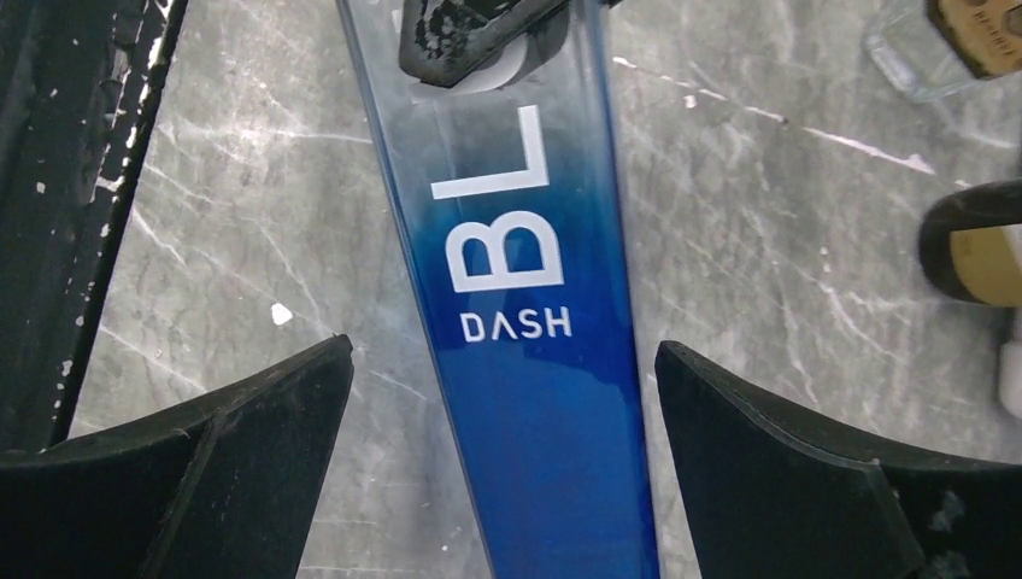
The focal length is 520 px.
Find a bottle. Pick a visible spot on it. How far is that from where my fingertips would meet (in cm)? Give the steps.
Where the fingertips would meet: pixel (500, 353), depth ~ 14.9 cm
Bottle: pixel (970, 232), depth ~ 29.6 cm
Ahead = object depth - fingertip depth = 29.6 - 14.9 = 14.7 cm
Right of the fingertips ~ 26.3 cm
Down from the fingertips ~ -5.0 cm
Straight-line distance = sqrt(ahead**2 + right**2 + down**2) = sqrt(14.7**2 + 26.3**2 + (-5.0)**2) = 30.5 cm
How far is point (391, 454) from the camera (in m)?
0.256
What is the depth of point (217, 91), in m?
0.240
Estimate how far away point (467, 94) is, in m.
0.117
